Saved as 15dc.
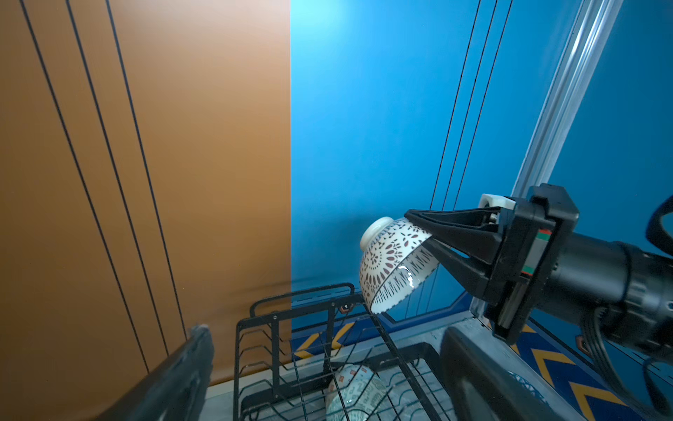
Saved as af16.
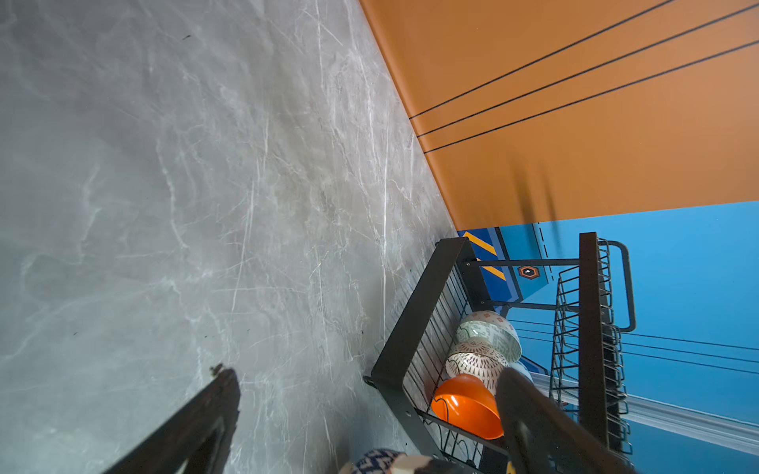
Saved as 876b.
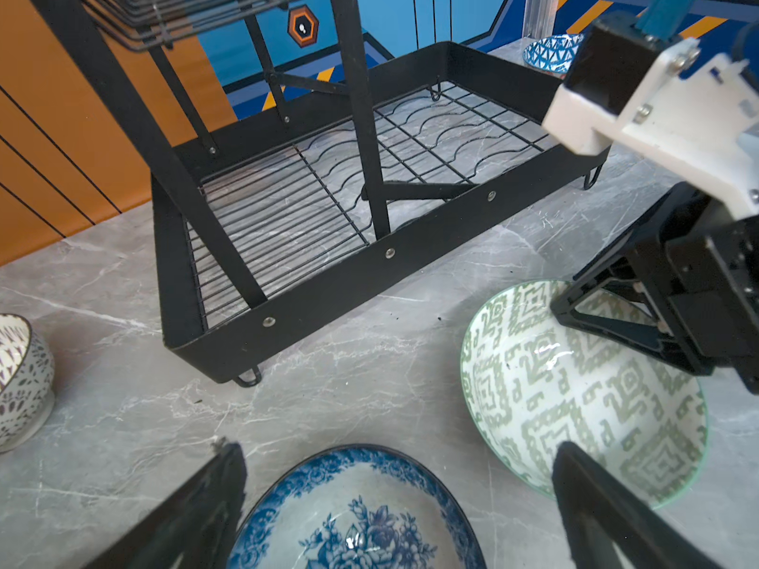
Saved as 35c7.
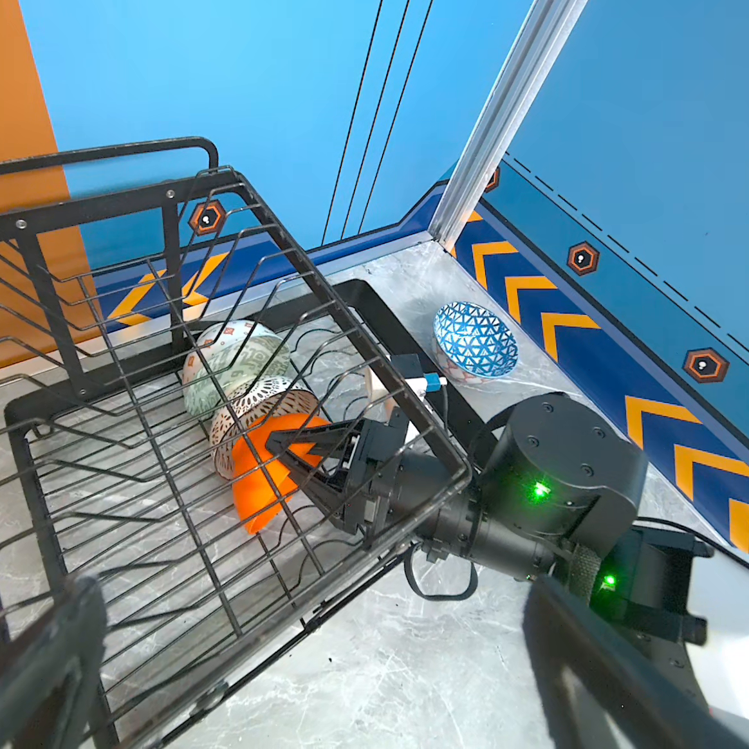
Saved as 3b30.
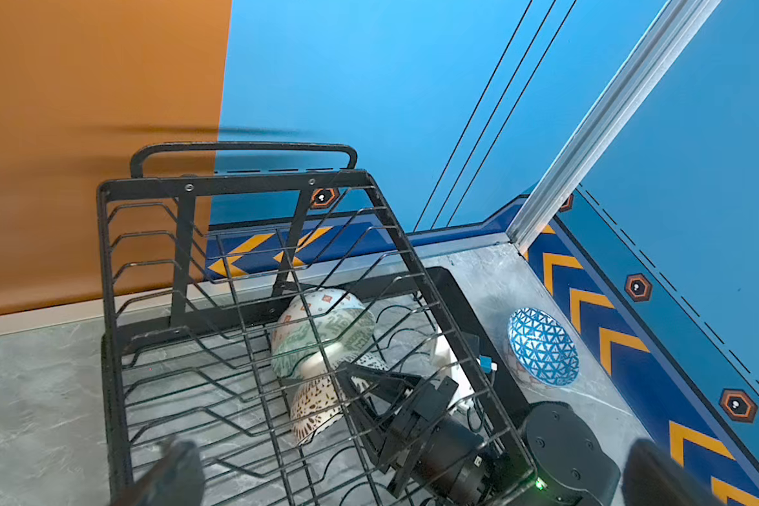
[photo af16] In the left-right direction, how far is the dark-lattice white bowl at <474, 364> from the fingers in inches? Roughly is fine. Right 7 inches
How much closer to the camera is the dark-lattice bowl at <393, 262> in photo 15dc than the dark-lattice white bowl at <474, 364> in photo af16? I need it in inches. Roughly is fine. 10 inches
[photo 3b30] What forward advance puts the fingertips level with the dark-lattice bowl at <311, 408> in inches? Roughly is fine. 9 inches
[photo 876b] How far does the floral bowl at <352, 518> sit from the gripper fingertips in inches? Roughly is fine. 5 inches
